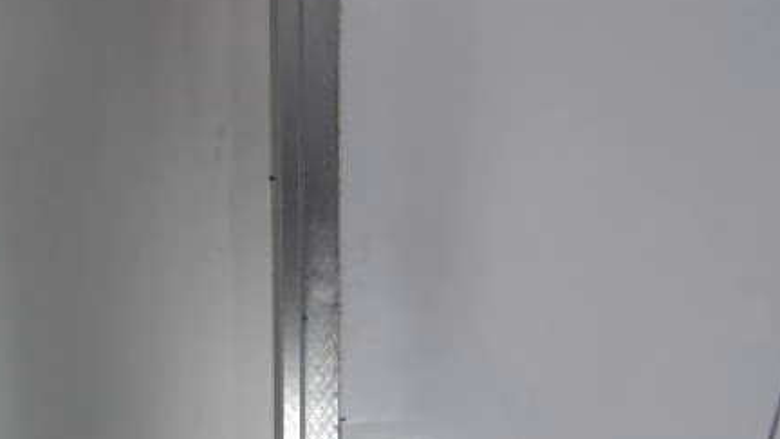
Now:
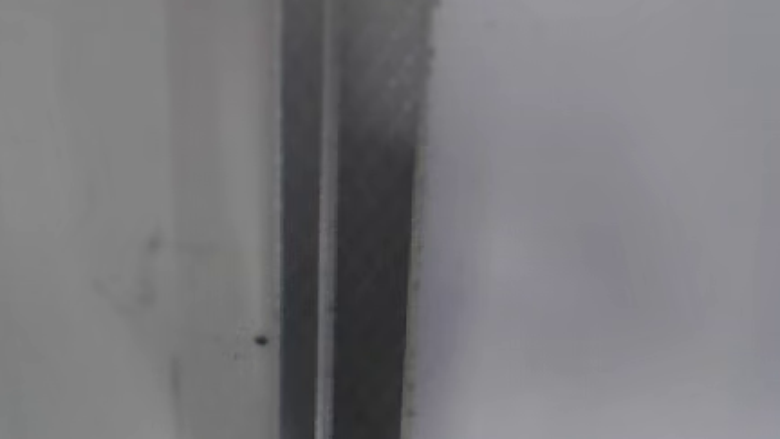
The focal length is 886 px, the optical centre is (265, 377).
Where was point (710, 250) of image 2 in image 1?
[465, 128]
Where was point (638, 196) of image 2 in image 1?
[431, 104]
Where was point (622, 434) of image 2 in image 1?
[437, 218]
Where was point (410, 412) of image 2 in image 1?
[339, 208]
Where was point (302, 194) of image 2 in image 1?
[287, 104]
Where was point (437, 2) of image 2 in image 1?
[341, 23]
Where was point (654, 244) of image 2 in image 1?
[441, 125]
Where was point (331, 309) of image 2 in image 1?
[301, 157]
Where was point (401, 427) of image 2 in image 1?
[335, 215]
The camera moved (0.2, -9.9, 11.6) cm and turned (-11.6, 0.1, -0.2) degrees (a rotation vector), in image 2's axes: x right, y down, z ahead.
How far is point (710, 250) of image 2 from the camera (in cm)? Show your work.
Match in image 1: (465, 128)
Lens distortion: small
Corrected for the turn = (465, 128) rotated by (11.6, -0.1, 0.2) degrees = (481, -79)
Disparity in y = -79 − 250 = -329 px
Pixels from centre = -79 − 377 = -456 px
Depth = (focal length × move down − pixels from centre × move ahead) ÷ disparity = (886 × (-9.9) − (-456) × 11.6) ÷ (-329) = (-8771.4 − (-5289.6)) ÷ (-329) = -3481.8 ÷ (-329) = 10.6 cm
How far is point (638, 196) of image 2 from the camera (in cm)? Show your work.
Match in image 1: (431, 104)
Lens distortion: small
Corrected for the turn = (431, 104) rotated by (11.6, -0.1, 0.2) degrees = (446, -108)
Disparity in y = -108 − 196 = -304 px
Pixels from centre = -108 − 377 = -485 px
Depth = (focal length × move down − pixels from centre × move ahead) ÷ disparity = (886 × (-9.9) − (-485) × 11.6) ÷ (-304) = (-8771.4 − (-5626)) ÷ (-304) = -3145.4 ÷ (-304) = 10.3 cm
